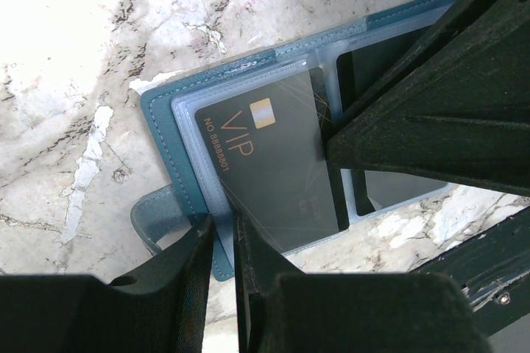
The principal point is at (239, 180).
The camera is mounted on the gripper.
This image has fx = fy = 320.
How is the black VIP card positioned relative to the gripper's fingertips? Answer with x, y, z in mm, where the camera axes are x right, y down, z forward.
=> [17, -41, -12]
